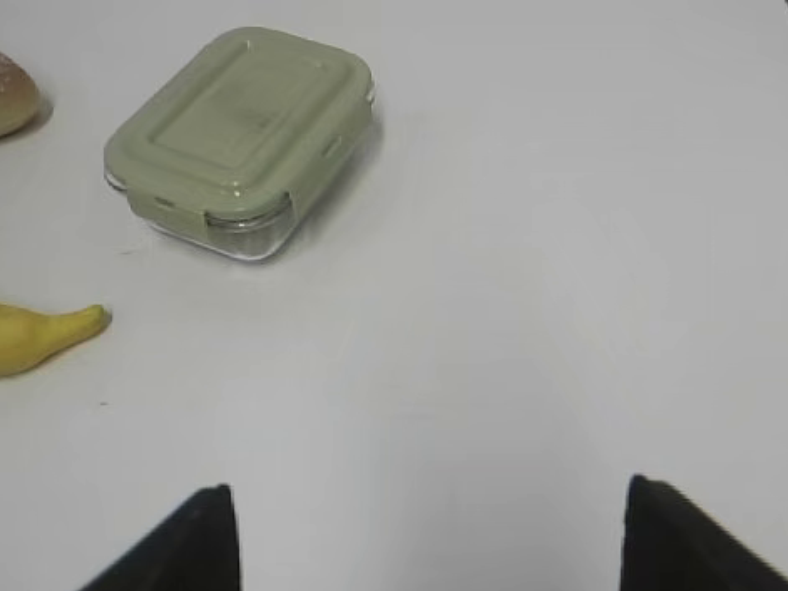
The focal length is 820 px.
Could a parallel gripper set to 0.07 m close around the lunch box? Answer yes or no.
no
